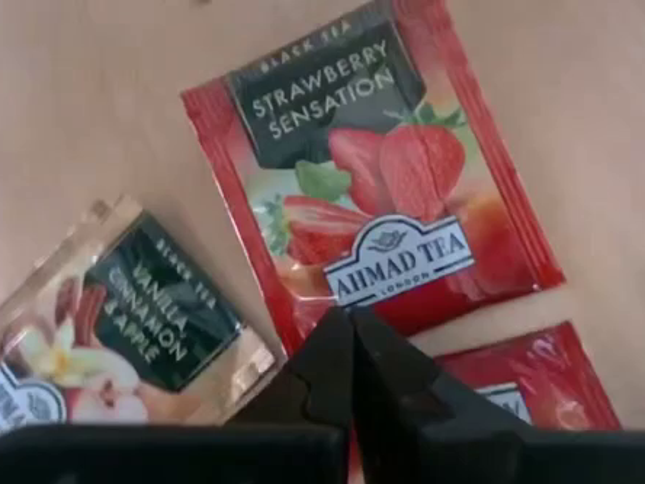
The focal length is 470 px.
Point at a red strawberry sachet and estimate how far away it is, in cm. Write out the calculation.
Location: (381, 210)
Edge pixels: (243, 239), (496, 129)
Apparent size = sqrt((496 - 243)^2 + (239 - 129)^2) = 276 px
Real size: about 6.0 cm
Depth = focal length * real size / apparent size = 470 * 6.0 / 276 = 10.2 cm
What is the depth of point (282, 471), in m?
0.034
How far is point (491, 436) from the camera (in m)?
0.057
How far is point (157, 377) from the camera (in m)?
0.122
